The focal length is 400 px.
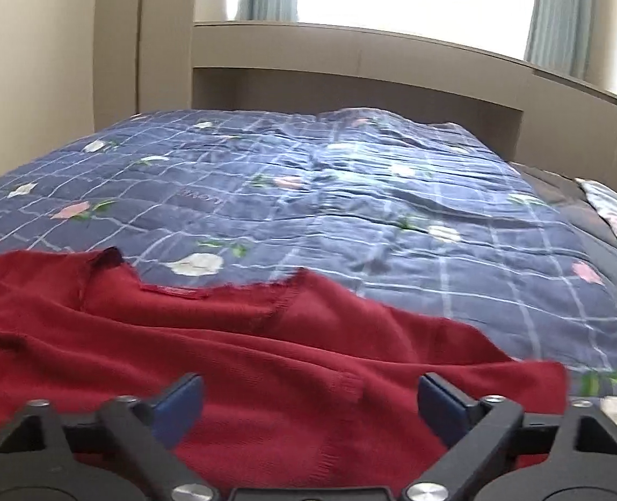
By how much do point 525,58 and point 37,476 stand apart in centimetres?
218.3

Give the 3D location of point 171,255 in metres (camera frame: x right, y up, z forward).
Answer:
(-0.128, -0.003, 0.360)

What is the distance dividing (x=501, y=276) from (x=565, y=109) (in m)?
1.428

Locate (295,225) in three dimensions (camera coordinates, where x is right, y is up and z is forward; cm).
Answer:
(-1.4, 2.6, 42.2)

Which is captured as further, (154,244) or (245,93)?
(245,93)

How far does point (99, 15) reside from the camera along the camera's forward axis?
1.468 m

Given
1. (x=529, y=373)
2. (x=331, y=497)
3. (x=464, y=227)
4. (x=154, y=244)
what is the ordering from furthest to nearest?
(x=464, y=227) > (x=154, y=244) > (x=529, y=373) > (x=331, y=497)

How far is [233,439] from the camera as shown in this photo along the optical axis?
167mm

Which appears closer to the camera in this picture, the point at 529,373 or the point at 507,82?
the point at 529,373

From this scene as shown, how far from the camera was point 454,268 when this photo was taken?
0.354 meters

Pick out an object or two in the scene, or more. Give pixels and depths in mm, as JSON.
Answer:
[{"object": "dark red sweater", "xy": [145, 342], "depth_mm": 215}, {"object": "bed", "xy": [360, 192], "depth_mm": 497}]

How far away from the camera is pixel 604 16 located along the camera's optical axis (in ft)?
4.371

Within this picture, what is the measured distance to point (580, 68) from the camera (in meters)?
1.570

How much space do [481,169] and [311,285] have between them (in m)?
0.540

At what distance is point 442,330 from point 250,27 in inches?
61.46

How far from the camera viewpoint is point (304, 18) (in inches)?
70.71

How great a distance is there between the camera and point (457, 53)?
1334 mm

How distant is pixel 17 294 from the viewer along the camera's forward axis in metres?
0.248
